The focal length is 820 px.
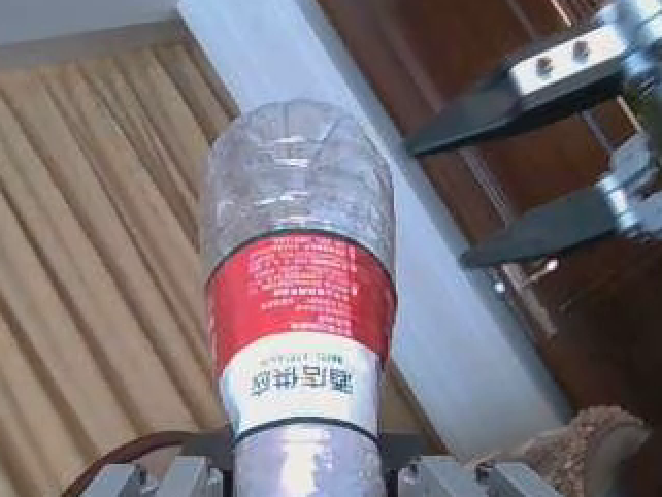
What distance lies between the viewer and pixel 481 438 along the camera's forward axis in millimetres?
2416

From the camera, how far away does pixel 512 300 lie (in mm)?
2193

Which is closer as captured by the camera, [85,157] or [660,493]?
[660,493]

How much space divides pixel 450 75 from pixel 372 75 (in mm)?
263

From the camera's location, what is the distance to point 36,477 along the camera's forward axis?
7.116 ft

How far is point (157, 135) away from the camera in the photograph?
2960 mm

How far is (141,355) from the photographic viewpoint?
2502 mm

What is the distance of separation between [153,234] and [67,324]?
19.19 inches

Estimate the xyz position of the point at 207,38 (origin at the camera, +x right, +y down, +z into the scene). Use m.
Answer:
(-0.406, -0.685, 2.637)

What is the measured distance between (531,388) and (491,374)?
0.12m

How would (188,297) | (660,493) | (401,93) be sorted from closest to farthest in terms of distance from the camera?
1. (660,493)
2. (401,93)
3. (188,297)

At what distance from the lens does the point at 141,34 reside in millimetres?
3025

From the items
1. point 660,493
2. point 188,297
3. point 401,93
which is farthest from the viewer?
point 188,297

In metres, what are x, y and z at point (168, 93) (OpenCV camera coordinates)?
(-0.625, -0.591, 3.080)

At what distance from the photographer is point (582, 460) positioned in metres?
1.26

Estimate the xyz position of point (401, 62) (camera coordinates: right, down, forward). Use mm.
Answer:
(191, -517, 2300)

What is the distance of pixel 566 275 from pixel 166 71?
1.70 m

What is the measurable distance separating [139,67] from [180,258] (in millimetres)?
805

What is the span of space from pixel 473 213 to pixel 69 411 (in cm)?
127.5

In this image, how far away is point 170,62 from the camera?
314.5 centimetres

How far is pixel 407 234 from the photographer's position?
2316 mm

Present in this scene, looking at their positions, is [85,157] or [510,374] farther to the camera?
[85,157]

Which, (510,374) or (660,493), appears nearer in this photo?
(660,493)
